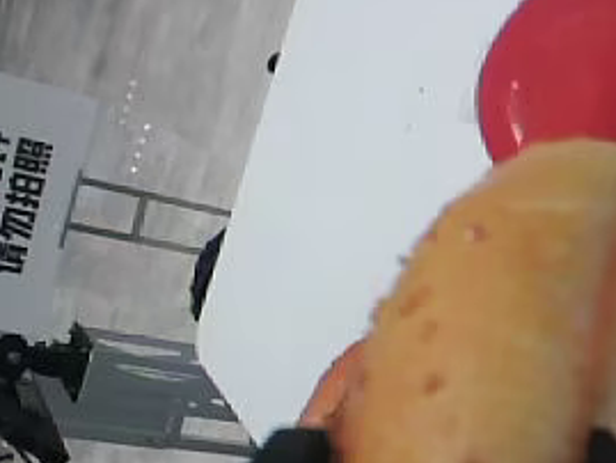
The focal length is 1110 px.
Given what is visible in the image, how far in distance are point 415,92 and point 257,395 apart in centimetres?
21.0

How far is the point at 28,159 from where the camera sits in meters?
2.758

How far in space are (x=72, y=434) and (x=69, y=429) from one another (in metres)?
0.013

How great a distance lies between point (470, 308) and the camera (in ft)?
0.330

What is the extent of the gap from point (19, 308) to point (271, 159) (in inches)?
86.06

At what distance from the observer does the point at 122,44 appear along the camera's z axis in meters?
4.656

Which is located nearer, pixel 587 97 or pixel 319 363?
pixel 587 97

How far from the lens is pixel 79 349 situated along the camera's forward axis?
4.164 feet

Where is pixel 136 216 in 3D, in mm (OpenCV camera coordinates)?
(-583, -49, 3952)

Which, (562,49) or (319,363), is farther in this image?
(319,363)

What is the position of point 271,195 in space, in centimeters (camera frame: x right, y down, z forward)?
(-2.3, -2.2, 71.1)

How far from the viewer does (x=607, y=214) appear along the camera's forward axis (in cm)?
10.8

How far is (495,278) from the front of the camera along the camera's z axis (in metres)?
0.102

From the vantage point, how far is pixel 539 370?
0.095 metres

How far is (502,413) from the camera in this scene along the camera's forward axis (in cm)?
9.3

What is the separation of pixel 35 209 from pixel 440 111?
2.335m

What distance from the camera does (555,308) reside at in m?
0.099

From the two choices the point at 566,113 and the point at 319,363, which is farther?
the point at 319,363

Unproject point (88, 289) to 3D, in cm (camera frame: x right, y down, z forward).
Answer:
(-83.4, 22.7, 442.3)

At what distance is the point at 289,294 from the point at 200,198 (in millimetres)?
2891

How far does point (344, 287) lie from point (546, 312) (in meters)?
0.497
